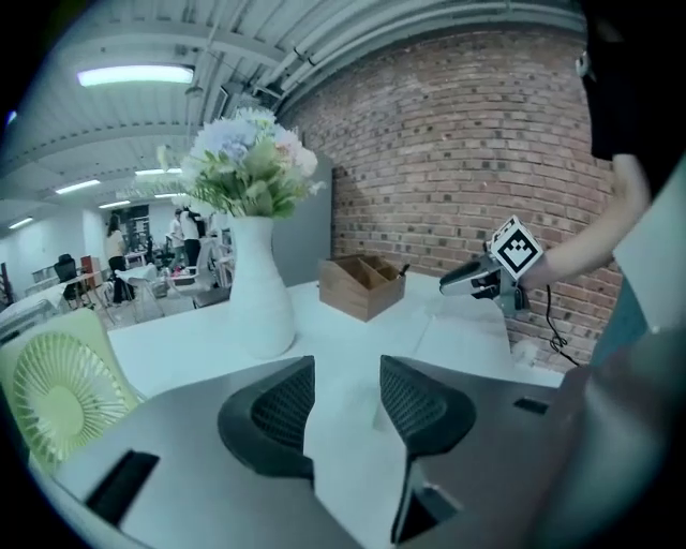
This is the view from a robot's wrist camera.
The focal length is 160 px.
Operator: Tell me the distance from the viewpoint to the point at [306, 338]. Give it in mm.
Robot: 282 mm or so.
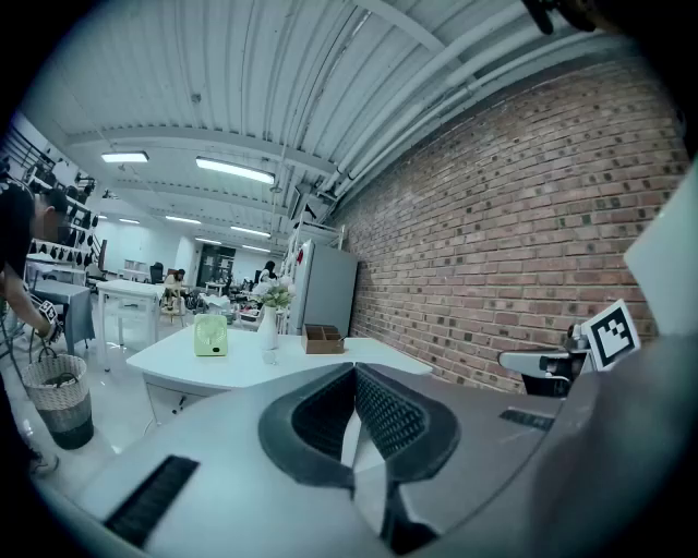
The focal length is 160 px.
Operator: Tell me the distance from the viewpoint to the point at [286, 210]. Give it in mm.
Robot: 3604 mm or so.
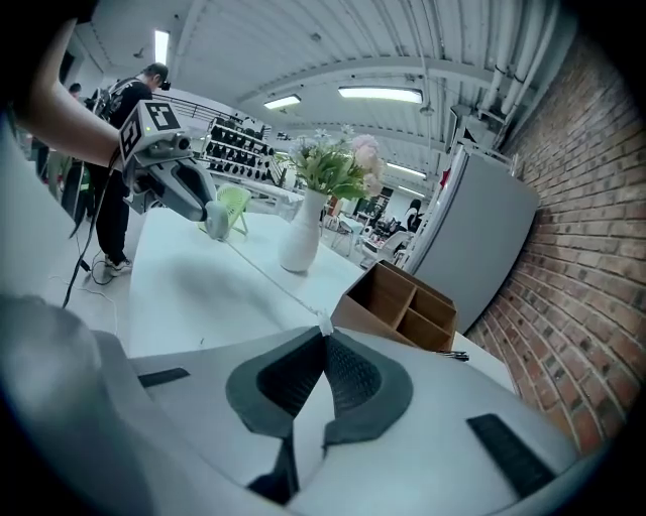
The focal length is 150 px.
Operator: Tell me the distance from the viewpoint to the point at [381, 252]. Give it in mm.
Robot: 1931 mm or so.
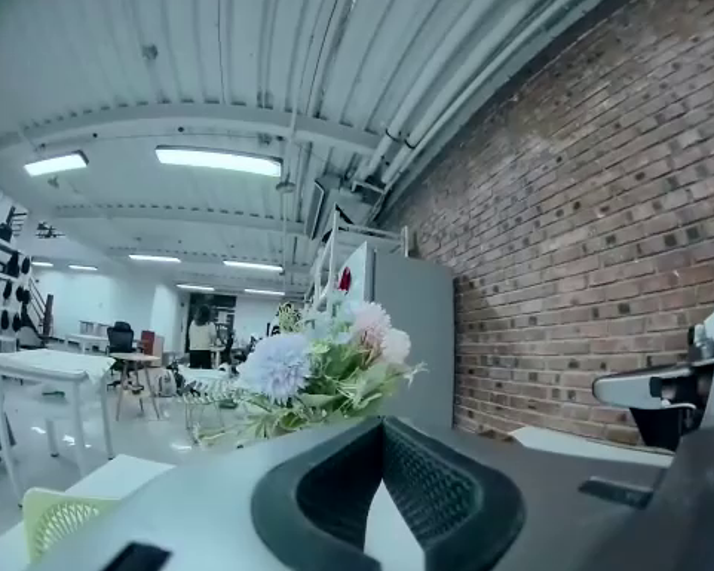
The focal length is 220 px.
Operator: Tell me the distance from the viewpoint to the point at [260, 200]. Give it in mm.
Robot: 3024 mm or so.
